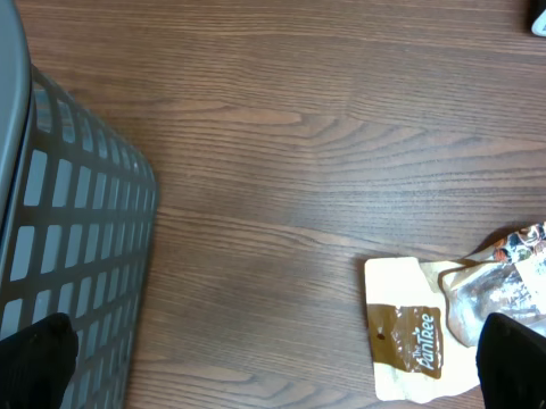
**Question:** L/R offset to the packet near [526, 280] from the tips?
**Answer:** Right by 9.6 inches.

**Question:** How far does the hand have to reach forward to get level with the packet near [526, 280]?
**Answer:** 7.9 inches.

